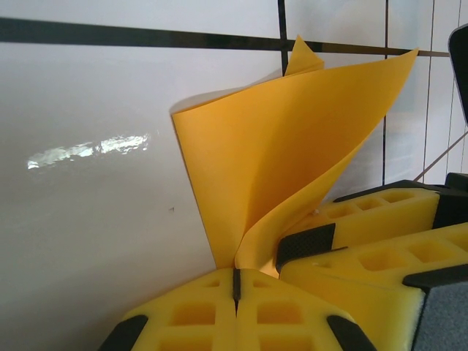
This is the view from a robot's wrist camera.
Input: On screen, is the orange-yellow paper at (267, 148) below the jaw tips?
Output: No.
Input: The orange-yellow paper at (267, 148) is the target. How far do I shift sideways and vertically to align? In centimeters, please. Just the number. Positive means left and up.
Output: (-1.0, 3.9)
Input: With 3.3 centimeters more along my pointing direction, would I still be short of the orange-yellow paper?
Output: No.
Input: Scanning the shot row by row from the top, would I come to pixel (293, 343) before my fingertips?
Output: No.
